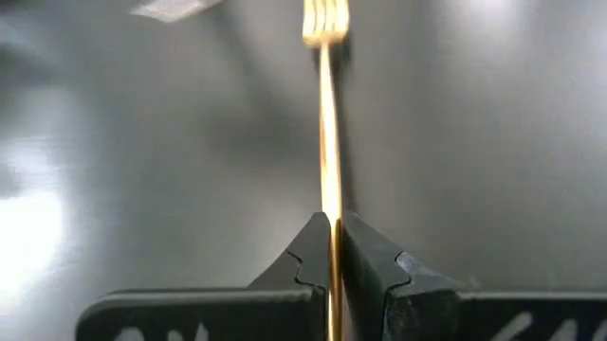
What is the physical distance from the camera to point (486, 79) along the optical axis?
134 millimetres

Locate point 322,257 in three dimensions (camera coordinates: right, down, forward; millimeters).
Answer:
(4, 19, 71)

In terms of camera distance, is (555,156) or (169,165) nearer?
(555,156)

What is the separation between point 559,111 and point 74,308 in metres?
0.227

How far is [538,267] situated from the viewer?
0.099 m

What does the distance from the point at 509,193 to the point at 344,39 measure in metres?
0.113

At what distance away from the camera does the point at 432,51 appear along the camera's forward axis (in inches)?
5.86

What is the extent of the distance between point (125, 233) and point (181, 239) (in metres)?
0.035

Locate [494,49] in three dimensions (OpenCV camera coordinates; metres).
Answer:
(0.086, -0.057, 0.140)

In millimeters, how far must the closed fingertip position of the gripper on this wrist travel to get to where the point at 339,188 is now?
22

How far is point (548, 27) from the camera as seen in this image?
0.137 m

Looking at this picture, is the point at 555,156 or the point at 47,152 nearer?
the point at 555,156

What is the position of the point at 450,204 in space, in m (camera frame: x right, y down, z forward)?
(0.054, 0.011, 0.115)

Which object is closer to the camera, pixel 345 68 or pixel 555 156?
pixel 555 156

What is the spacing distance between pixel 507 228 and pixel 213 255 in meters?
0.115

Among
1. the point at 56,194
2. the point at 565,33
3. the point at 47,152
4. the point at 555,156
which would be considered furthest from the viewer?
the point at 47,152

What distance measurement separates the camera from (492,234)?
4.20 inches

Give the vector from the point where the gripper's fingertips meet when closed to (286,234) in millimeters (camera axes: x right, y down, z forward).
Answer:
(-18, 6, 19)

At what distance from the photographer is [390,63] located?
6.00 inches

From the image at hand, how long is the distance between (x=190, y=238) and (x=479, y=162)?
0.419 feet

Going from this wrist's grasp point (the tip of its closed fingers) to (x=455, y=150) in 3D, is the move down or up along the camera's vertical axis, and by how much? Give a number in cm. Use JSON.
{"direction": "up", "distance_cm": 2.9}

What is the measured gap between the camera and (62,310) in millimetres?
144

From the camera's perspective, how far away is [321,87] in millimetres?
151

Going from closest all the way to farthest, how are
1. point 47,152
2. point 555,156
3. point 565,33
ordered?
point 555,156
point 565,33
point 47,152

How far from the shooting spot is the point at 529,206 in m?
0.107

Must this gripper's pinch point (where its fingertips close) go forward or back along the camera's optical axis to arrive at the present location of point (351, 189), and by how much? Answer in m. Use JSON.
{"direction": "forward", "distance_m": 0.019}

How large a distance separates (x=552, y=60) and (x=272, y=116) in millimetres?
127
